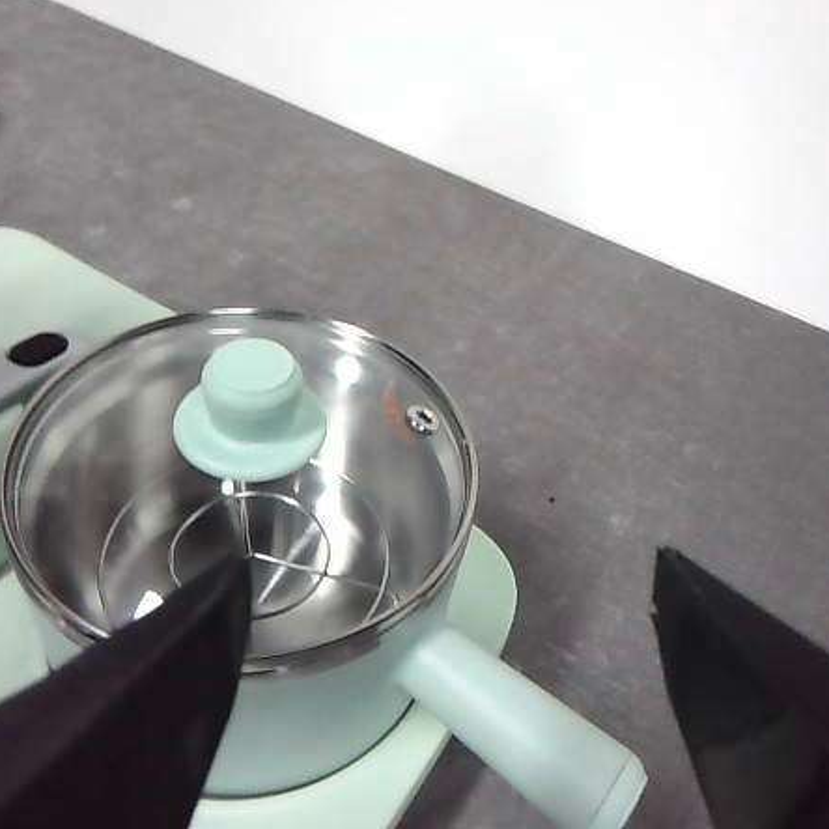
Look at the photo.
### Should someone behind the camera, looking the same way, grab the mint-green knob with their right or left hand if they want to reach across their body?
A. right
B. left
A. right

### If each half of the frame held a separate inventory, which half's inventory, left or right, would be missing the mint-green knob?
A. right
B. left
A. right

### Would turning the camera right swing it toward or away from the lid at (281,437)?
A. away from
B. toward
A. away from

